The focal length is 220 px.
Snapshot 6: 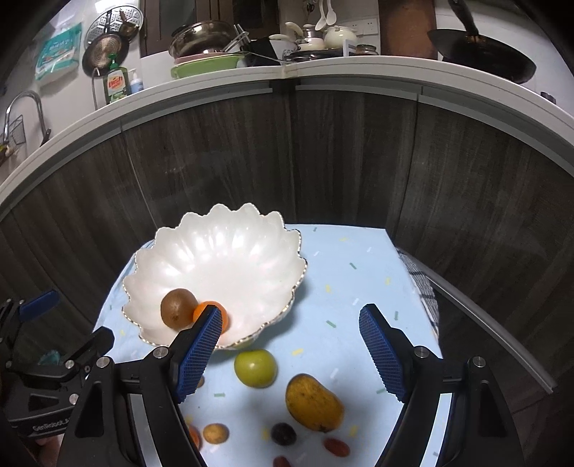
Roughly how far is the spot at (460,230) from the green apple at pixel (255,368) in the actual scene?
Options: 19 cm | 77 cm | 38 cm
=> 38 cm
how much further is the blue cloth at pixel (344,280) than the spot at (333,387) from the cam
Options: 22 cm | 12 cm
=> 12 cm
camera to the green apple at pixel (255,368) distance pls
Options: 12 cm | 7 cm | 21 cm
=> 21 cm
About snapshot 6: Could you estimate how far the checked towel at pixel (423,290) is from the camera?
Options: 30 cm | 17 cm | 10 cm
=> 30 cm
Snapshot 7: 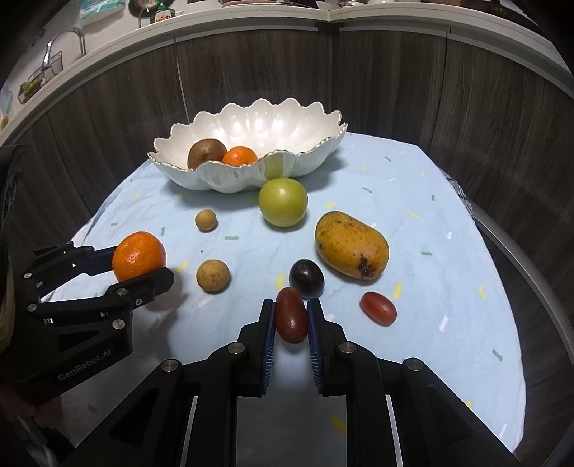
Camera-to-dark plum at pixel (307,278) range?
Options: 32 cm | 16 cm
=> 16 cm
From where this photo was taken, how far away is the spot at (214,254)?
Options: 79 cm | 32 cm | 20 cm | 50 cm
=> 20 cm
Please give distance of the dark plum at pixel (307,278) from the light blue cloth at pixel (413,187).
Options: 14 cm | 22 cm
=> 22 cm
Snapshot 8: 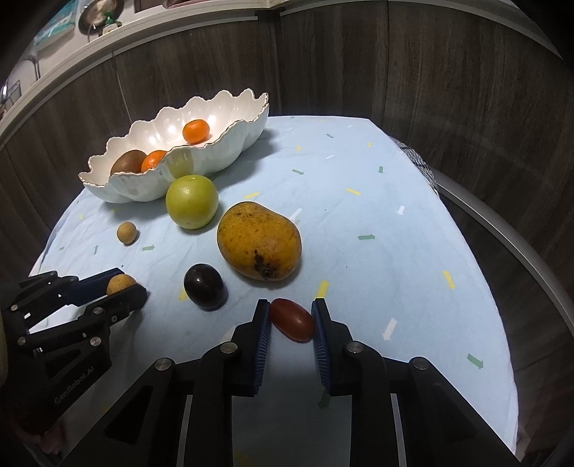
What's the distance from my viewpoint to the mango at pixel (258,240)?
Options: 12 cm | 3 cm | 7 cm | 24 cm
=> 12 cm
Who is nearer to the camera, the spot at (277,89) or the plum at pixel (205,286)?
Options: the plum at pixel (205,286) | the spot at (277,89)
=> the plum at pixel (205,286)
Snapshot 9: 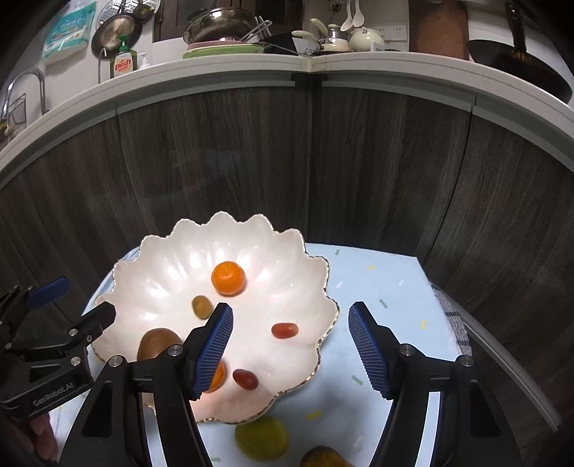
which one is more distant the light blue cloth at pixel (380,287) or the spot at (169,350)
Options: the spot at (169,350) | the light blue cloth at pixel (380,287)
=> the light blue cloth at pixel (380,287)
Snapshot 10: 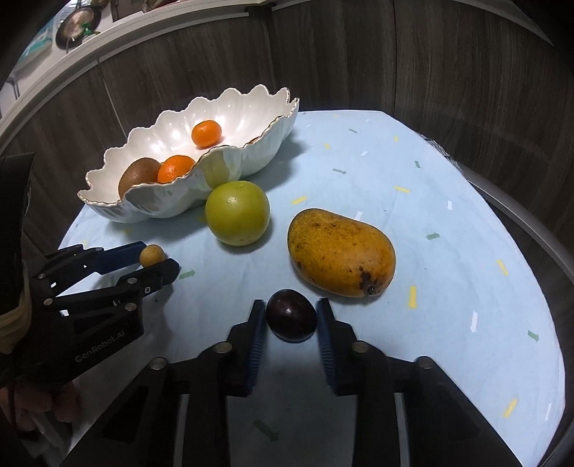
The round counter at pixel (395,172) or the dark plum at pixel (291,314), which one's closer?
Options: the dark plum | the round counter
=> the dark plum
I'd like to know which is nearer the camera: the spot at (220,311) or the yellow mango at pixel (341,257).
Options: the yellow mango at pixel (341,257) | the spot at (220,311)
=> the yellow mango at pixel (341,257)
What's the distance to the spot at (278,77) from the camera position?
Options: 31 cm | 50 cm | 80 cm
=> 50 cm
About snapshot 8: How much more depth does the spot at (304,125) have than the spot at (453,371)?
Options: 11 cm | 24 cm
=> 24 cm
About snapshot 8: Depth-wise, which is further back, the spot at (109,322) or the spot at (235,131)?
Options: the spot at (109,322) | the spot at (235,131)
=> the spot at (235,131)
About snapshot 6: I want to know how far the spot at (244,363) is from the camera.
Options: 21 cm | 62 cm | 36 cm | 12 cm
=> 21 cm
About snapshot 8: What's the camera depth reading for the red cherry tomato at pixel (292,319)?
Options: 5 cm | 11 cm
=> 11 cm
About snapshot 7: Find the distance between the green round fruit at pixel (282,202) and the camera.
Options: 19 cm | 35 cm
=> 19 cm
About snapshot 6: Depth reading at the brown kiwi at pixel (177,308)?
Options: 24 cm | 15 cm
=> 24 cm
